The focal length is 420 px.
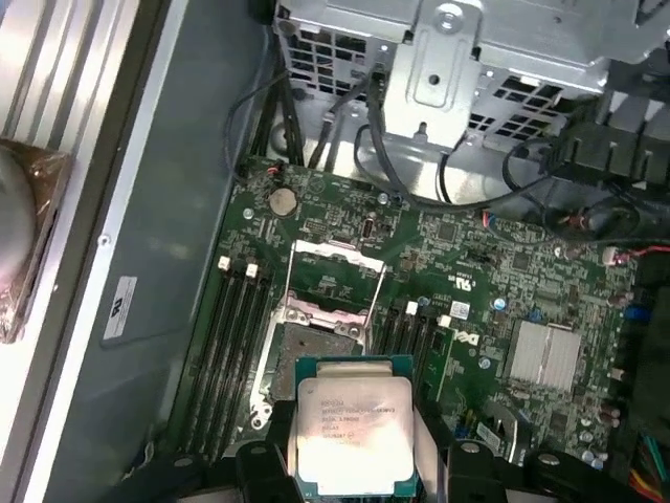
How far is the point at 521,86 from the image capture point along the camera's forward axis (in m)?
0.247

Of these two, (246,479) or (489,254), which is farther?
(489,254)

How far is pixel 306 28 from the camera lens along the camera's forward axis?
9.55 inches

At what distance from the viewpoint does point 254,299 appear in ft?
0.999

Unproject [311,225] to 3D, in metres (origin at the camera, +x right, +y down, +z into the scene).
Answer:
(-0.016, -0.023, 0.310)

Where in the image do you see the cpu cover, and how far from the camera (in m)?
[334,274], 0.307 m

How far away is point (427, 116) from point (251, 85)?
0.142 metres

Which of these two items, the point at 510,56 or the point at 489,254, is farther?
the point at 489,254

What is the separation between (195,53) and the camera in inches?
7.75

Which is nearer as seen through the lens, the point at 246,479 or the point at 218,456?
the point at 246,479

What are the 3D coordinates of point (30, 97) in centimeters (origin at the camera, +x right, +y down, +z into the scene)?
(-25.4, -13.3, 34.6)

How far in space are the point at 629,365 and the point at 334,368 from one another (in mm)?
253

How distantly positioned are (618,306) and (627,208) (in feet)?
0.235

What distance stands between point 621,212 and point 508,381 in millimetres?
151

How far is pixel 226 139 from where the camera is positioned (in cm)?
27.3

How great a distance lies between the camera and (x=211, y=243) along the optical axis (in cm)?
30.3

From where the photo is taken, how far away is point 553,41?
23.3 centimetres

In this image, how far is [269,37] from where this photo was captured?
30.9 cm
